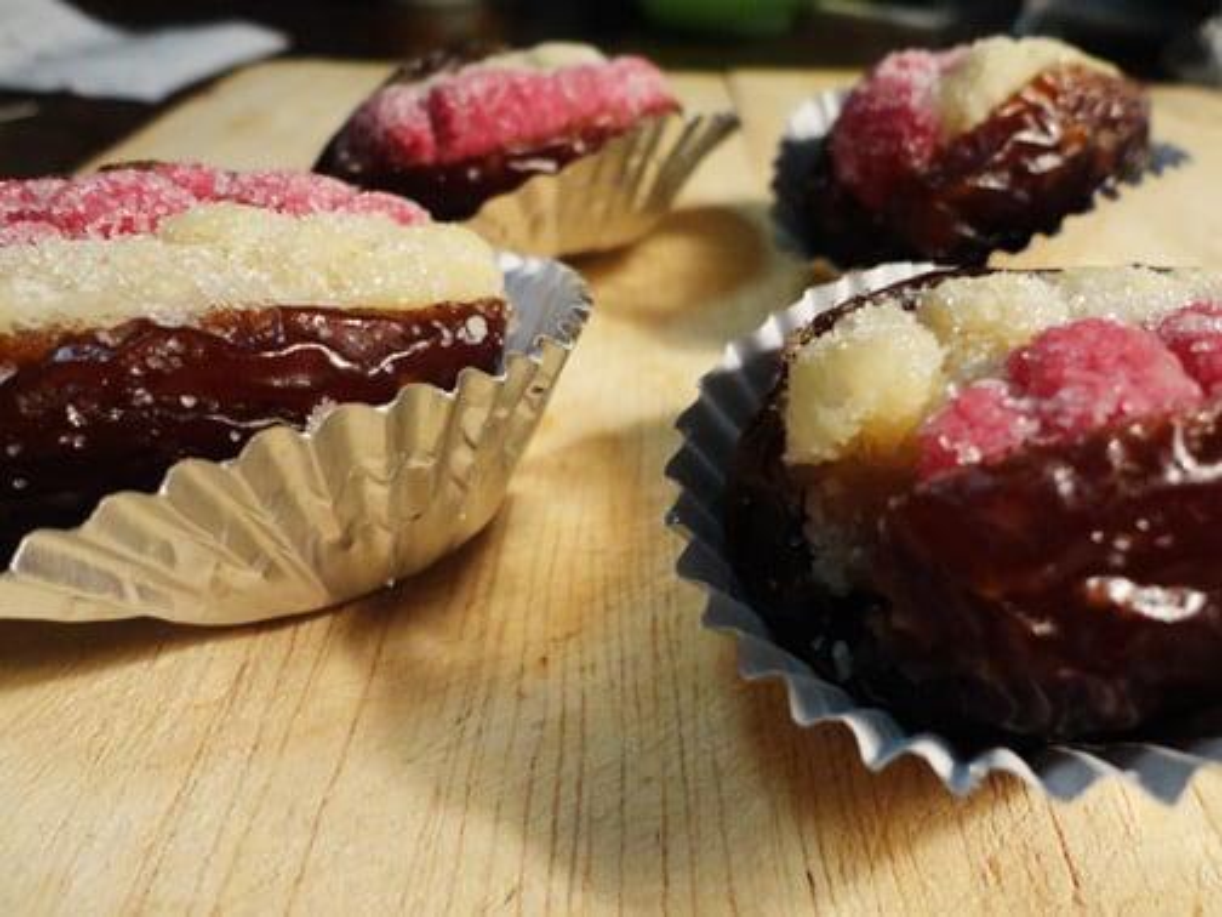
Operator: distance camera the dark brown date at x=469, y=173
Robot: Its depth is about 24 centimetres.
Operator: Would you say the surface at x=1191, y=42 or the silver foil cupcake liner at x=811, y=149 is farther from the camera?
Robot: My answer is the surface at x=1191, y=42.
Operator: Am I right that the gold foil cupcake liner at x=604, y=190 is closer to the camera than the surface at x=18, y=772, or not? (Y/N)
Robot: N.
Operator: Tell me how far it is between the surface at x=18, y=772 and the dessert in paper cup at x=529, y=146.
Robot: Estimated: 10 centimetres.
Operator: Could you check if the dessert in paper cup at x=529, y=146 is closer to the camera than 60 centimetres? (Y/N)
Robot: Y.
